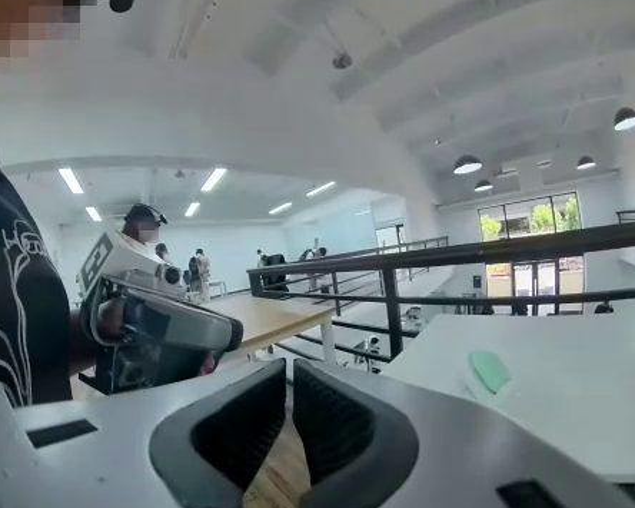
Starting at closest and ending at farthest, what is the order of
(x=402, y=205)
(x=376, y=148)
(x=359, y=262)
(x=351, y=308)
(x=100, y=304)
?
(x=100, y=304)
(x=359, y=262)
(x=351, y=308)
(x=376, y=148)
(x=402, y=205)

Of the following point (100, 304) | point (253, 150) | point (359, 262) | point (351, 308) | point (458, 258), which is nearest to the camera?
point (100, 304)

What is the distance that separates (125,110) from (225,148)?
1.141m

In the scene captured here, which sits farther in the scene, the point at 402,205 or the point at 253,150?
the point at 402,205

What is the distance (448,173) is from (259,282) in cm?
713.6

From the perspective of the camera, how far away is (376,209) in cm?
621.4

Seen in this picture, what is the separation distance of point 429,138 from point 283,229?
15.902 ft

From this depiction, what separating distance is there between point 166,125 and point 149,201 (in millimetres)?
4766

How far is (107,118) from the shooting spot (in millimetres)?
1295

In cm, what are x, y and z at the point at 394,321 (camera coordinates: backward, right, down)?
(-114.5, 42.4, 36.5)

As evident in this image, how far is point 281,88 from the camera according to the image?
104.20 inches

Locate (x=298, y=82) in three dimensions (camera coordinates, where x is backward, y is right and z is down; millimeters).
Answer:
(-2796, -231, -2599)

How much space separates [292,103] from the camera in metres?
2.813

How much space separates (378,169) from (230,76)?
334.6 cm

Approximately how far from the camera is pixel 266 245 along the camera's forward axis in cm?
657.2

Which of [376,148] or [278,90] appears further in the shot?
[376,148]

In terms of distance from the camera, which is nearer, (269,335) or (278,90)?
(269,335)

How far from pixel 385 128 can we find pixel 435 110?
3.655 feet

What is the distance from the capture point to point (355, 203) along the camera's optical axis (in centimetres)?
622.4

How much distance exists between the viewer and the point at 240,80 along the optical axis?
2217 millimetres

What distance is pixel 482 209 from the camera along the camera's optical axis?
237.36 inches

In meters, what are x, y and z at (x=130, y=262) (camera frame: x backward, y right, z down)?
(-0.169, -0.183, 0.008)

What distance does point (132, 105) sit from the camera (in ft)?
4.715
